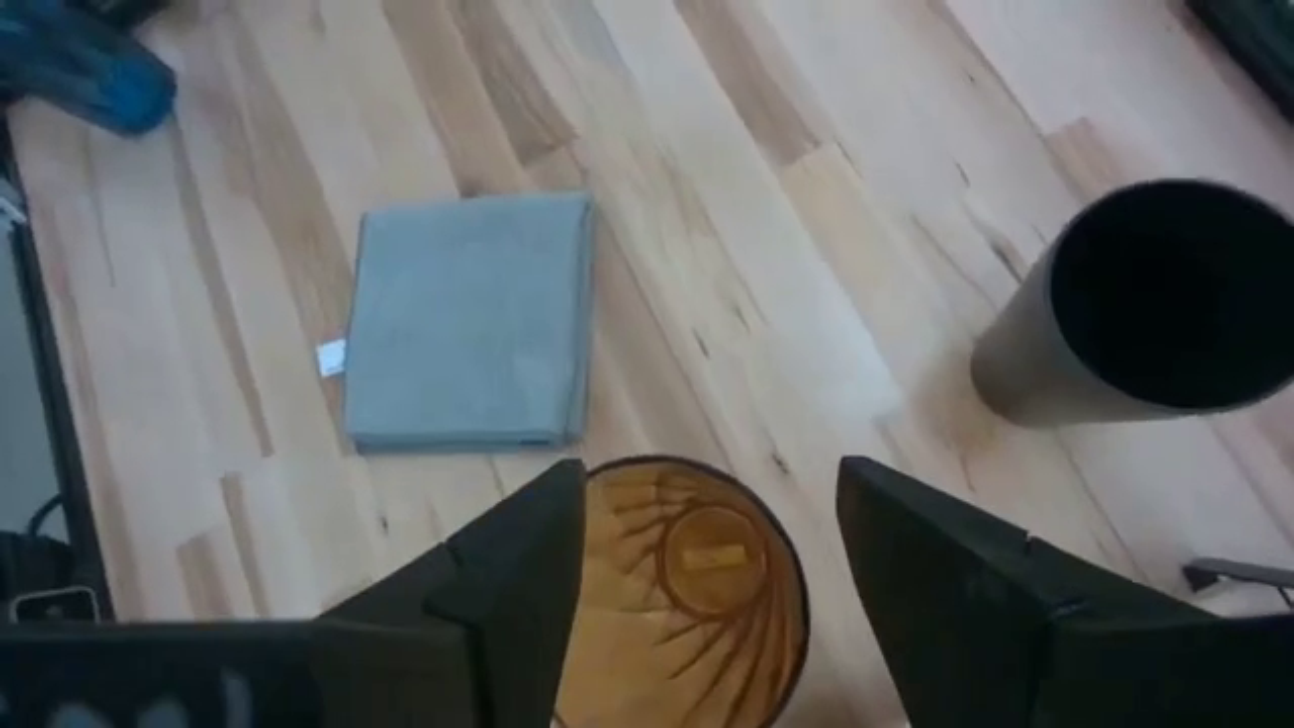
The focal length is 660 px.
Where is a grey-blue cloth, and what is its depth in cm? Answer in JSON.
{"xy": [474, 280], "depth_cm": 38.9}
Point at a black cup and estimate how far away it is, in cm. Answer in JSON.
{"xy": [1143, 326], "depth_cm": 26.7}
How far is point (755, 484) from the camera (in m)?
0.348
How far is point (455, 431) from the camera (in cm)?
37.5
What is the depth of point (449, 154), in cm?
42.9
